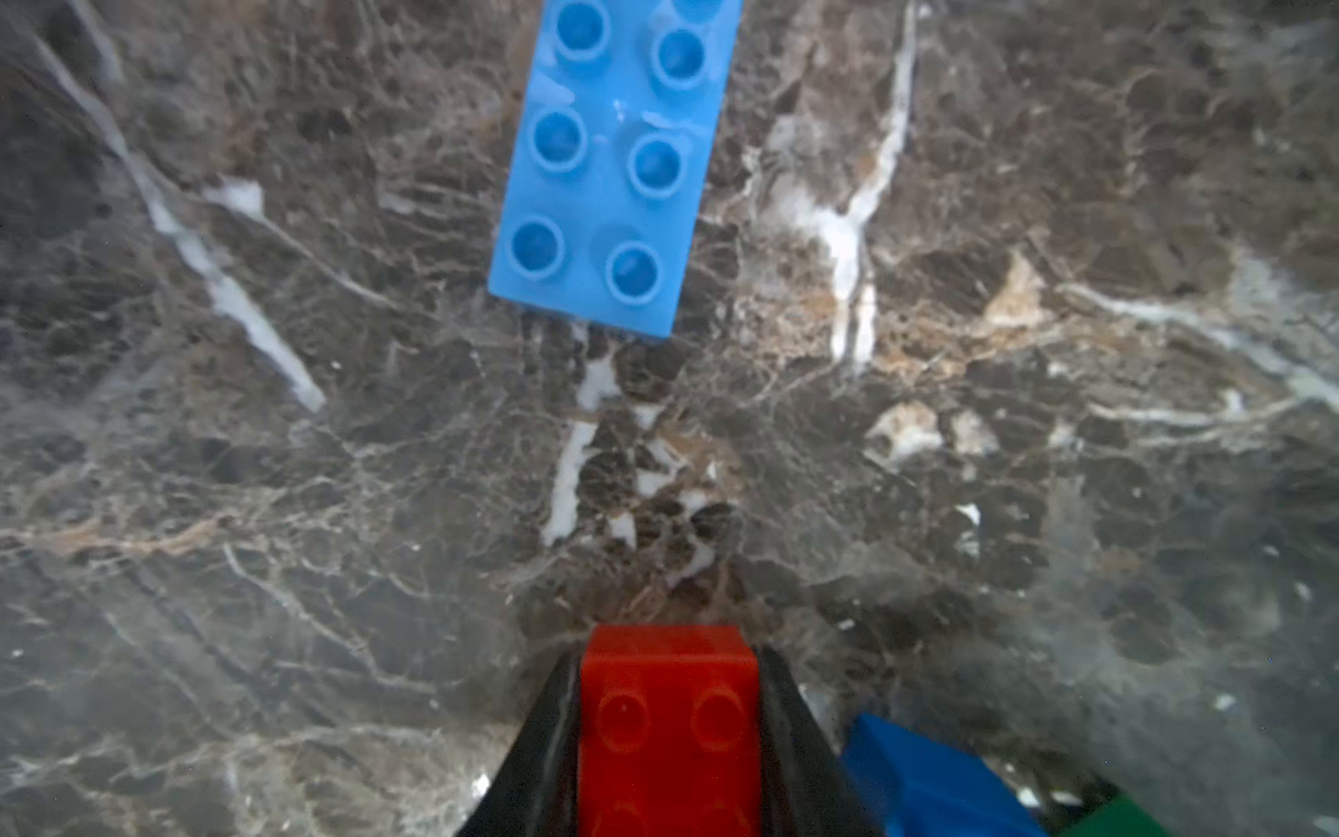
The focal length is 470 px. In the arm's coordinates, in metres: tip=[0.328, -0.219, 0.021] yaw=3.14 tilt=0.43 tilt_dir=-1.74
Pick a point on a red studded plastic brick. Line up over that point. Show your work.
Red studded plastic brick: pixel (671, 771)
Where the gripper would land: (658, 671)
Offset right in the image ≈ 0.001 m
Offset up in the image ≈ -0.005 m
Image right, in the arm's axes = (cos(yaw), sin(yaw)) = (cos(3.14), sin(3.14)) = (-1.000, 0.002)
Image up, in the arm's axes = (-sin(yaw), cos(yaw)) = (-0.002, -1.000)
Move = offset right × image right + offset up × image up = 0.001 × (-1.000, 0.002) + (-0.005) × (-0.002, -1.000) = (-0.001, 0.005) m
Target = tip + move = (0.328, -0.219) + (-0.001, 0.005) = (0.327, -0.214) m
Length of the move = √((-0.001)² + 0.005²) = 0.005 m
Lined up before moving (within 0.02 m)? 0.005 < 0.02, so yes
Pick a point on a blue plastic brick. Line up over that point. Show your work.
Blue plastic brick: pixel (630, 68)
Where the gripper would land: (658, 671)
Offset right in the image ≈ -0.005 m
Offset up in the image ≈ 0.102 m
Image right, in the arm's axes = (cos(yaw), sin(yaw)) = (cos(3.14), sin(3.14)) = (-1.000, 0.002)
Image up, in the arm's axes = (-sin(yaw), cos(yaw)) = (-0.002, -1.000)
Move = offset right × image right + offset up × image up = -0.005 × (-1.000, 0.002) + 0.102 × (-0.002, -1.000) = (0.005, -0.102) m
Target = tip + move = (0.328, -0.219) + (0.005, -0.102) = (0.333, -0.321) m
Length of the move = √(0.005² + (-0.102)²) = 0.102 m
Lined up before moving (within 0.02 m)? 0.102 ≥ 0.02, so no
